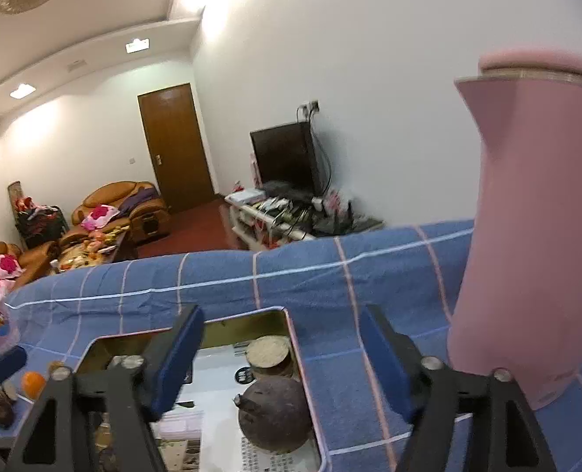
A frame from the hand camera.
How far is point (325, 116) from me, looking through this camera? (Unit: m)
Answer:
1.424 metres
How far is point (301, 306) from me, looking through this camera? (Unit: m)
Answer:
0.244 metres
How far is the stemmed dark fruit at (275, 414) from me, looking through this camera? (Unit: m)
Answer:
0.122 metres
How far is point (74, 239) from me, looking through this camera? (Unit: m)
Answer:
2.496 metres
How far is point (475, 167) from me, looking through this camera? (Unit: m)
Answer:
0.776 metres
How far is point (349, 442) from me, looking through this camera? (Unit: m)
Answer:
0.134 metres
